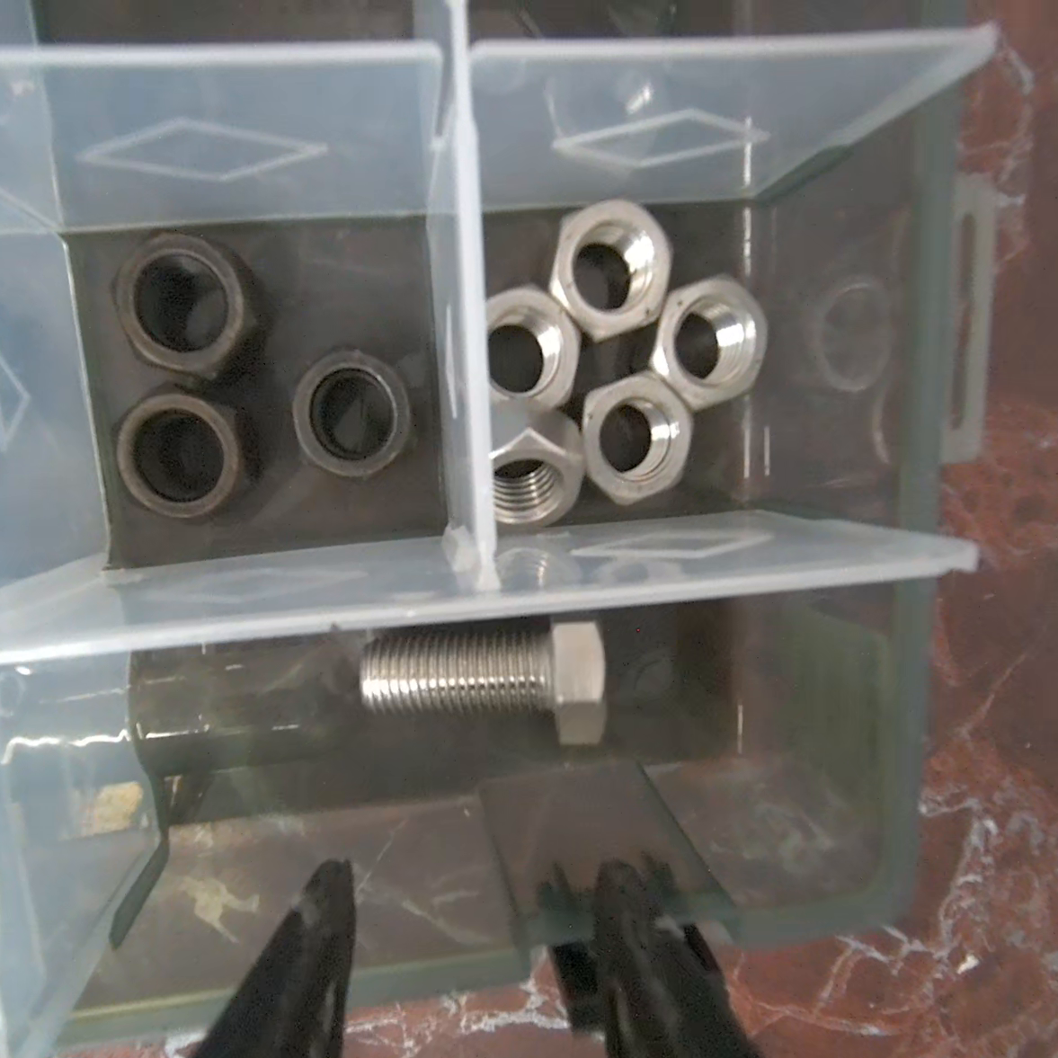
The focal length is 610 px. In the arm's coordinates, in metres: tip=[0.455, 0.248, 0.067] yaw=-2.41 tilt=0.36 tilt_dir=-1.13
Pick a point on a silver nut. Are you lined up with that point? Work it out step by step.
Silver nut: at (617, 226)
Where the gripper would land: (436, 740)
Gap right in the image ≈ 0.035 m
Gap up in the image ≈ 0.105 m
Image right, in the arm's axes = (cos(yaw), sin(yaw)) = (cos(-2.41), sin(-2.41)) = (-0.744, -0.668)
Image up, in the arm's axes = (-sin(yaw), cos(yaw)) = (0.668, -0.744)
Move = gap right × image right + gap up × image up = 0.035 × (-0.744, -0.668) + 0.105 × (0.668, -0.744) = (0.044, -0.102) m
New position = tip + move = (0.455, 0.248) + (0.044, -0.102) = (0.499, 0.146) m
Length of the move = √(0.044² + (-0.102)²) = 0.111 m
Lined up (within 0.02 m)? 0.111 ≥ 0.02, so no
